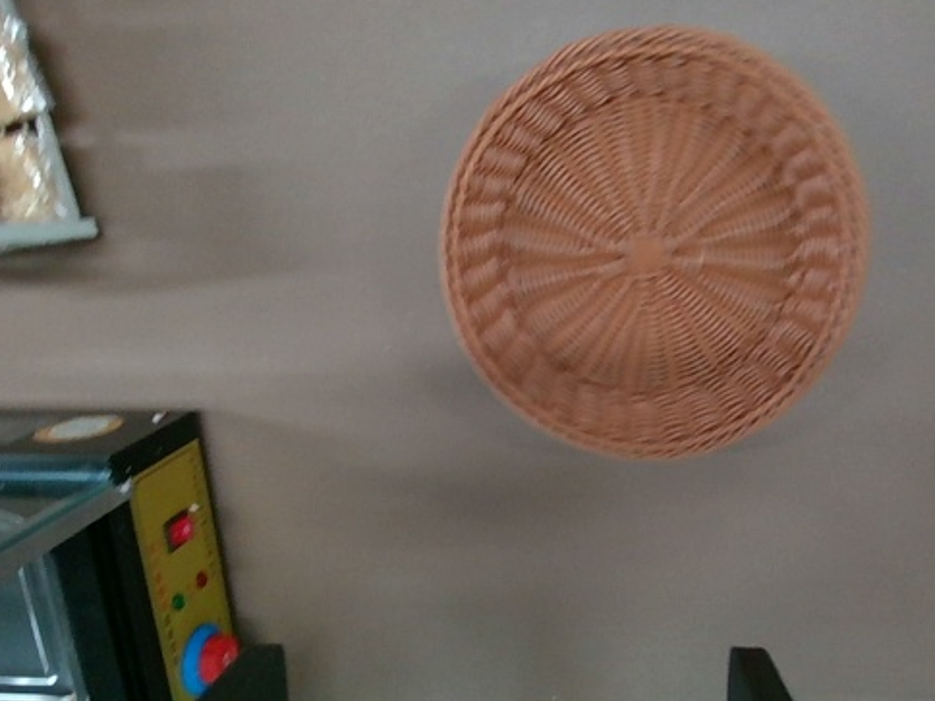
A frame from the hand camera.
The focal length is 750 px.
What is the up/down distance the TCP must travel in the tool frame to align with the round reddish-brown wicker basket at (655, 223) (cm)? up by 12.9
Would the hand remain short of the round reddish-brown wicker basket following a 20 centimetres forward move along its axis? Yep
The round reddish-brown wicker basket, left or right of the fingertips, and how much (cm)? right by 7.8
